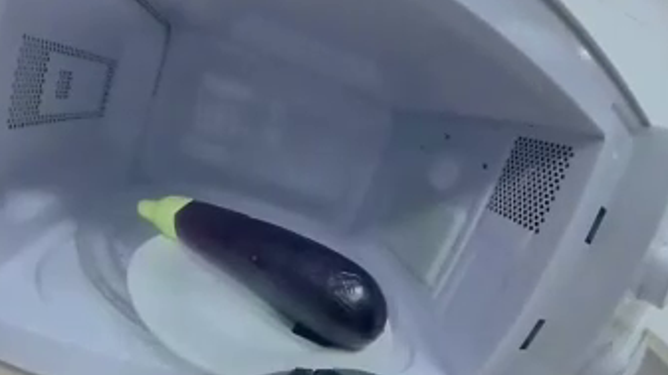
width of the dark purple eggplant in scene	3.7 centimeters
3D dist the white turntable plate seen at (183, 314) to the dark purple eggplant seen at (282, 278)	5.3 centimeters
